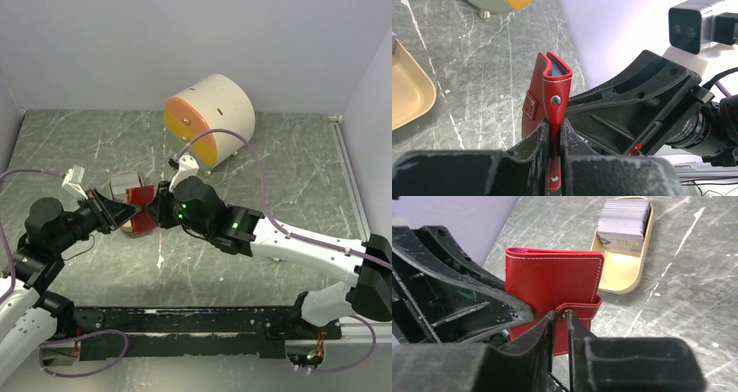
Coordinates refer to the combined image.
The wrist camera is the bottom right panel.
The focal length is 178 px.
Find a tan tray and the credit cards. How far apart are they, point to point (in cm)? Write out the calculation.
Tan tray: pixel (620, 279), depth ≈ 35.6 cm
Credit cards: pixel (623, 220), depth ≈ 32.2 cm
Offset in the image plane ≈ 10.6 cm
Depth offset = 35.6 - 32.2 = 3.4 cm
Distance = sqrt(offset in the image plane^2 + depth offset^2) = sqrt(10.6^2 + 3.4^2) = 11.1 cm
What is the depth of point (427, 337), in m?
0.142
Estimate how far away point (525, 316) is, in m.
0.141
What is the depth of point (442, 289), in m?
0.142
